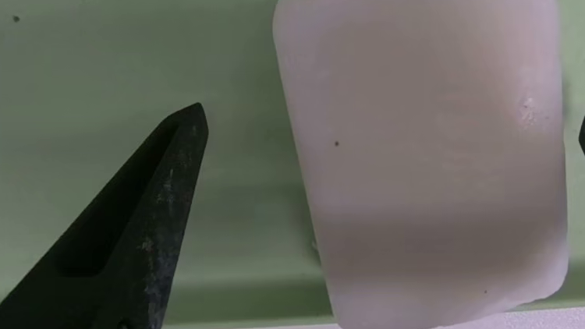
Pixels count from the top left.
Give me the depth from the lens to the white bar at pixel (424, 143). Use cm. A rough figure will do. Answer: Roughly 11 cm.
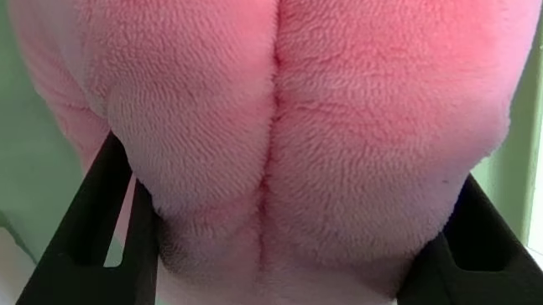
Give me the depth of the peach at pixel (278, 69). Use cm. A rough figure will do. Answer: Roughly 8 cm.
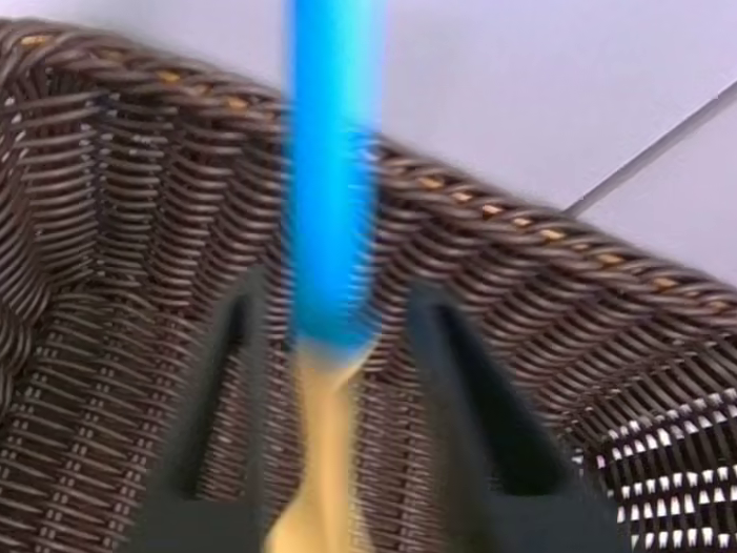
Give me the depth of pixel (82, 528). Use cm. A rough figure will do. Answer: Roughly 22 cm.
